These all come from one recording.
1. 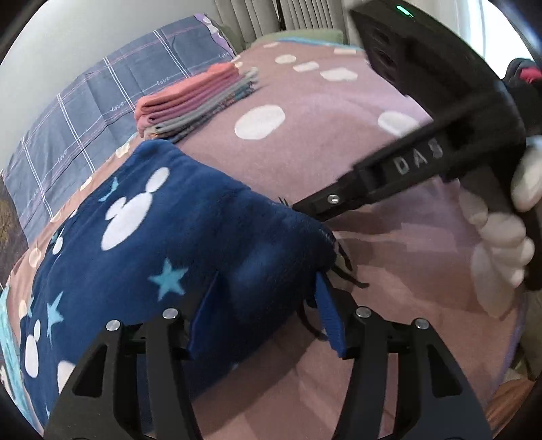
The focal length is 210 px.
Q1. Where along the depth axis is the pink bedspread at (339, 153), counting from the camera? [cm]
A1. 19.3

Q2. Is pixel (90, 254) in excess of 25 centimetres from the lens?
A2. No

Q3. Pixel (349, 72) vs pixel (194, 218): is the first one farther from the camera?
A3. Yes

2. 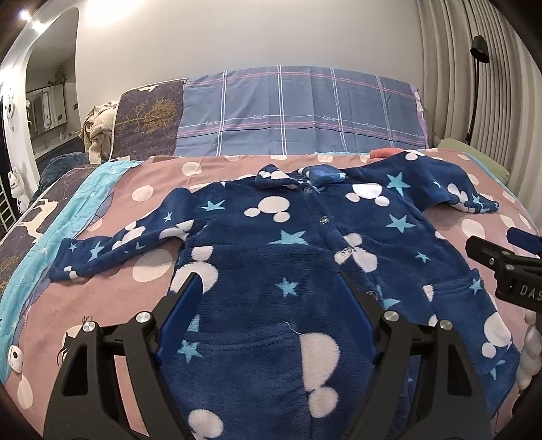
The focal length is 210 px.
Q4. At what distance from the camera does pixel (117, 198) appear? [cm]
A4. 50.9

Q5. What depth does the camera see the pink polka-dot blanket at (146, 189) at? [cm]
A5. 56.0

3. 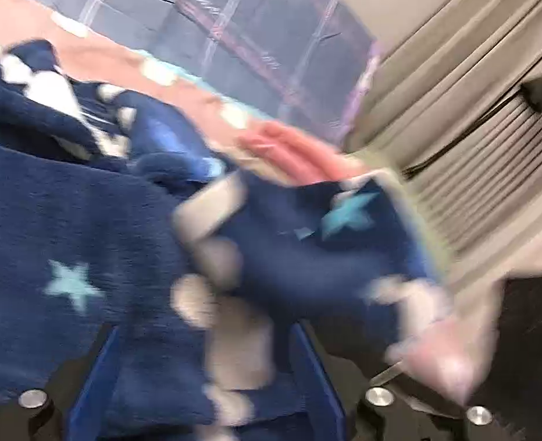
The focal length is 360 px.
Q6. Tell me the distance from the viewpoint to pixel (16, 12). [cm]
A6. 36.4

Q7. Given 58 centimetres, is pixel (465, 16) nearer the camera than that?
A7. No

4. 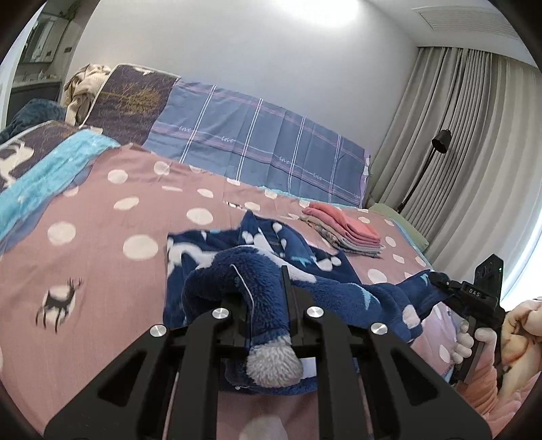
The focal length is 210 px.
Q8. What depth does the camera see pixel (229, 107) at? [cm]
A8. 109.9

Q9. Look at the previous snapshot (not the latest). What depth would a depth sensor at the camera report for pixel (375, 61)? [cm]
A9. 125.8

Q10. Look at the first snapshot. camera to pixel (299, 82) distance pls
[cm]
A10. 32.6

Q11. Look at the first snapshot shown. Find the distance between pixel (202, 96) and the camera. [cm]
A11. 27.7

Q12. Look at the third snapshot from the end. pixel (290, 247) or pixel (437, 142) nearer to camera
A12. pixel (290, 247)

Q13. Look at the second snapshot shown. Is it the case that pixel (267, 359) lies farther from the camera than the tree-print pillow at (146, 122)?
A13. No

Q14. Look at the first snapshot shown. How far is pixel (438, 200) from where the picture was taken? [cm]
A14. 14.4

